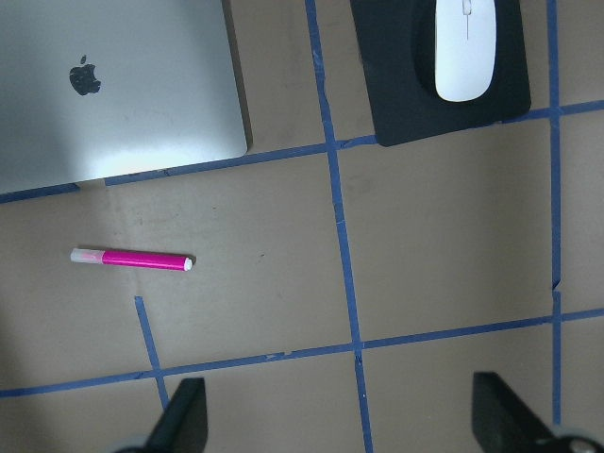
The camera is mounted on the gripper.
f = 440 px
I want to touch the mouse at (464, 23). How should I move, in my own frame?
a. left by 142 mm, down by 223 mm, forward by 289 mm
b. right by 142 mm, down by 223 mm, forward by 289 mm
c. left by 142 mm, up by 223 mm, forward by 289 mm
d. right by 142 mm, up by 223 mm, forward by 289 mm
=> d
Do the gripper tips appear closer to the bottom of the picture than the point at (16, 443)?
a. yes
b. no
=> b
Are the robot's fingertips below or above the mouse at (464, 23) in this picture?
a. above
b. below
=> b
